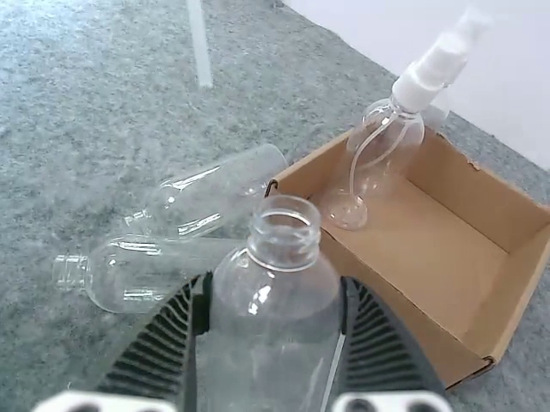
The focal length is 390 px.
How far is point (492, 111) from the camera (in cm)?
43.3
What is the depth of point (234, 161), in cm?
31.6
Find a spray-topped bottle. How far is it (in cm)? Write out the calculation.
Position in the image: (382, 145)
Edges: (332, 221), (457, 29)
Span in pixels = √((457 - 332)² + (221 - 29)²) = 229 px
True span ≈ 15.0 cm
Distance from the camera = focal length · true span / span in pixels = 390 · 15.0 / 229 = 25.5 cm
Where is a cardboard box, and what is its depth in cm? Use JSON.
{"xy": [453, 249], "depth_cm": 31.0}
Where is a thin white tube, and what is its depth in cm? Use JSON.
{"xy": [201, 32], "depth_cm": 43.9}
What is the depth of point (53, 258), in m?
0.228
